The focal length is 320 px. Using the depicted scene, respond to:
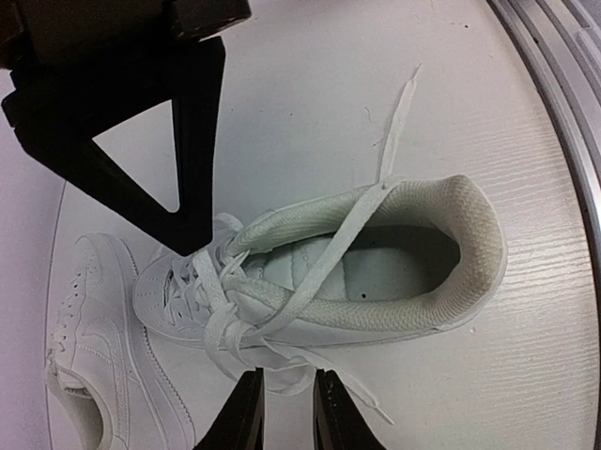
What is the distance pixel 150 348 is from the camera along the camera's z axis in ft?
0.966

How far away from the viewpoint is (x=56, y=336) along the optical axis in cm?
21.2

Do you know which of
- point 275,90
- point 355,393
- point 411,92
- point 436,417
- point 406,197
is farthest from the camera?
point 275,90

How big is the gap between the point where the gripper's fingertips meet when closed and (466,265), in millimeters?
68

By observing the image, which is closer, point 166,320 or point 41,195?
point 166,320

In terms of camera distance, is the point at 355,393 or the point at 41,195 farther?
the point at 41,195

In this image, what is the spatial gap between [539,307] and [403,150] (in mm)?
152

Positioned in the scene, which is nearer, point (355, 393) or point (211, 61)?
point (211, 61)

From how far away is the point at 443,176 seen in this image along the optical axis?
0.698ft

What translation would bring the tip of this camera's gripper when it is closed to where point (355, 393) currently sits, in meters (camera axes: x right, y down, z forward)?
(0.044, 0.070, 0.105)

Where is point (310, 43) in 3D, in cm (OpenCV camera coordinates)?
(1.9, -19.0, 31.0)

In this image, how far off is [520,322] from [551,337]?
26mm

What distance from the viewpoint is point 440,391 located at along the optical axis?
0.174 m

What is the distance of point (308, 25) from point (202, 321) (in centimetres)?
32.4

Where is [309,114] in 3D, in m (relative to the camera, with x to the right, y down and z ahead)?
(0.015, -0.096, 0.282)

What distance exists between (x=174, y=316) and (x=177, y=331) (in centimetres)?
1.9

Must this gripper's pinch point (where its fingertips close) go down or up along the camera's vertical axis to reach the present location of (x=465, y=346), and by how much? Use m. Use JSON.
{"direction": "down", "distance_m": 0.031}

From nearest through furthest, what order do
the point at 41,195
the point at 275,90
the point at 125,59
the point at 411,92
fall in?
the point at 125,59 < the point at 411,92 < the point at 275,90 < the point at 41,195

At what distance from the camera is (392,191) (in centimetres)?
13.5

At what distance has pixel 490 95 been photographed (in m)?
0.209

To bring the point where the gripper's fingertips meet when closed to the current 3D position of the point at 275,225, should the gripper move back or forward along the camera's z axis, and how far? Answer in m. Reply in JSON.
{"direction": "forward", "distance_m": 0.045}

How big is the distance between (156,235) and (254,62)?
11.73 inches

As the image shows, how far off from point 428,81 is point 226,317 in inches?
9.43

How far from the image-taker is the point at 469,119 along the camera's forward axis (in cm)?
21.4

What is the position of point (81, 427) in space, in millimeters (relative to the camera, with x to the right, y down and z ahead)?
(-186, 184, 197)

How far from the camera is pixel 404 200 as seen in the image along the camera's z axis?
0.132 metres

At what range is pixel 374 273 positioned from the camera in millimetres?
199
